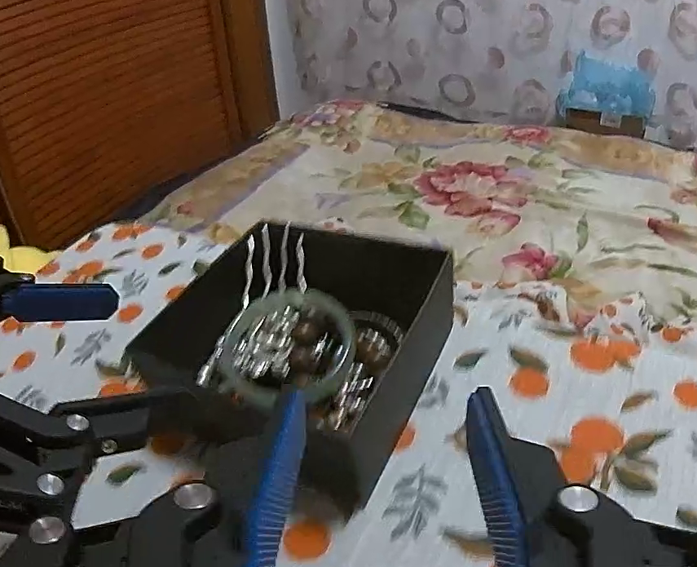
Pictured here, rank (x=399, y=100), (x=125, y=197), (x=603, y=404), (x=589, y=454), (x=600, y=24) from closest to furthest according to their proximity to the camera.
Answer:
1. (x=589, y=454)
2. (x=603, y=404)
3. (x=125, y=197)
4. (x=600, y=24)
5. (x=399, y=100)

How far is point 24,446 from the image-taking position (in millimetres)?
119

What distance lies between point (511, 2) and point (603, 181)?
3.515 ft

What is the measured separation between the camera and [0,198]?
2.666 feet

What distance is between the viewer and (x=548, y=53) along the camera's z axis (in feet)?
5.654

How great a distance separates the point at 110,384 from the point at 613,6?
200.2cm

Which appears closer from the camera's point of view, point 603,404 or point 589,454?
point 589,454

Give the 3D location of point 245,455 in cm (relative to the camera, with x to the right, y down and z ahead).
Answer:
(-2.1, 3.4, 9.5)

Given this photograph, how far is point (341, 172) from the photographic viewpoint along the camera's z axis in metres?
1.188

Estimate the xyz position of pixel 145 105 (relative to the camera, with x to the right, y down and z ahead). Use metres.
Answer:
(-0.487, -0.416, 1.072)

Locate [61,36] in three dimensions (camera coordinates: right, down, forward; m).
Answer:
(-0.592, -0.493, 0.808)

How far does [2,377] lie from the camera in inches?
12.15

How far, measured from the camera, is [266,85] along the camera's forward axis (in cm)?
217.2

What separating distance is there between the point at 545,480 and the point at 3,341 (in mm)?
416

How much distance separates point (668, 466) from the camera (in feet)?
0.643

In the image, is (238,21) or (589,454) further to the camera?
(238,21)

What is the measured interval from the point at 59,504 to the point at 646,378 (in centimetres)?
27.5

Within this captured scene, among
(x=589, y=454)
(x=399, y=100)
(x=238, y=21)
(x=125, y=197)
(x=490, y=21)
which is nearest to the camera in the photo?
(x=589, y=454)

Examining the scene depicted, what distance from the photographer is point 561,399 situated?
24.2cm

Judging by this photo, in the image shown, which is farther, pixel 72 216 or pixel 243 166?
pixel 243 166

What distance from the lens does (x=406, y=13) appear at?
187.5cm

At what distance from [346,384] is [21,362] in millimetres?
259

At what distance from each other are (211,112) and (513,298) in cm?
100.4
